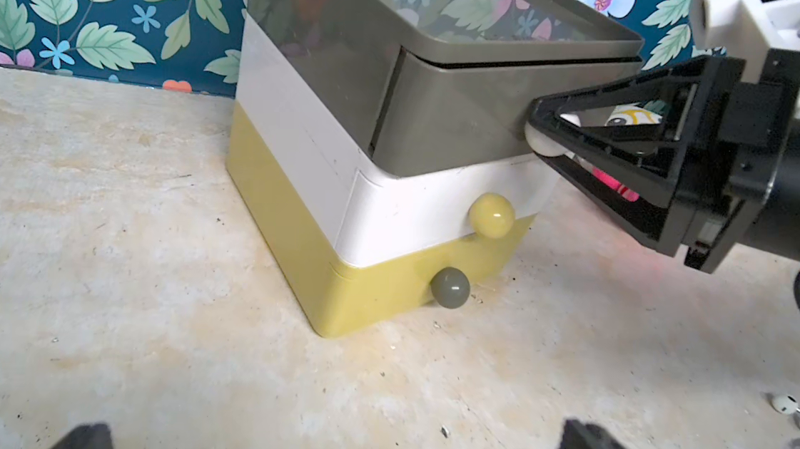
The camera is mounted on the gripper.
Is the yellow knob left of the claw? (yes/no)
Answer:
no
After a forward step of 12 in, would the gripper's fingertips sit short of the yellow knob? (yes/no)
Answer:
no
